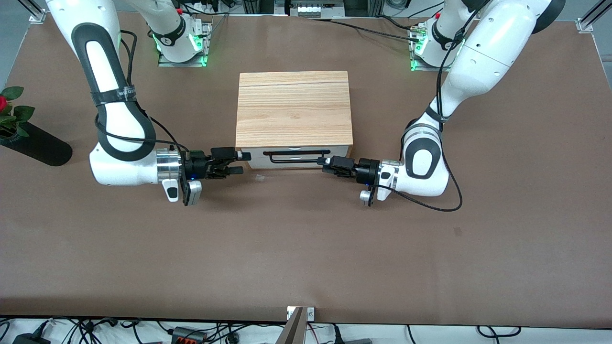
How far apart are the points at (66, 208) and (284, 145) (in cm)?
80.6
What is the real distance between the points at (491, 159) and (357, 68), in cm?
61.1
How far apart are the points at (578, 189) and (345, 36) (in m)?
1.030
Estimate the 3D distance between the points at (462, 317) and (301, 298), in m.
0.499
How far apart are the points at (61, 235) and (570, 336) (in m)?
1.659
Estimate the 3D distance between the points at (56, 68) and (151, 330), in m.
1.096
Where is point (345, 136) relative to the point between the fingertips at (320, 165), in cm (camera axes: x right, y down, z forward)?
7.7, -8.4, 0.1
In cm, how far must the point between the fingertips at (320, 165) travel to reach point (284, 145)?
12.0
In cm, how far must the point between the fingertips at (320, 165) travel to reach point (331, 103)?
19.7
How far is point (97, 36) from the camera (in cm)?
57.0
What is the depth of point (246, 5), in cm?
213.9
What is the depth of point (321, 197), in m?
1.089
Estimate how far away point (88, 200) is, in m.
1.085
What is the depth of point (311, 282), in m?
0.998
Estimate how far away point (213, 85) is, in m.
1.235
